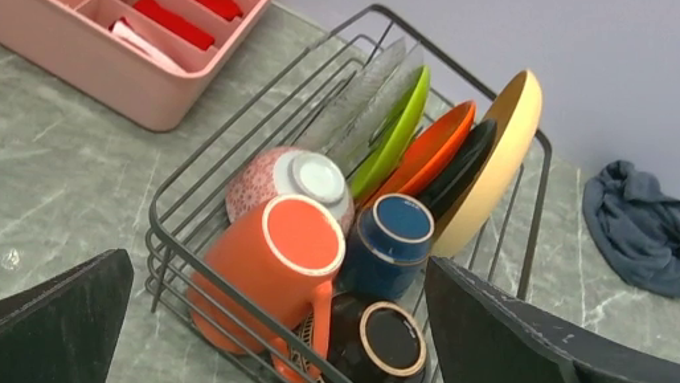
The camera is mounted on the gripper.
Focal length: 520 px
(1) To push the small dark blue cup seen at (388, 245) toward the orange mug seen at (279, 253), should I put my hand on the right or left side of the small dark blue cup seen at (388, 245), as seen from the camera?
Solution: right
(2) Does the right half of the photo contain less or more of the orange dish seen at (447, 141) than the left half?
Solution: more
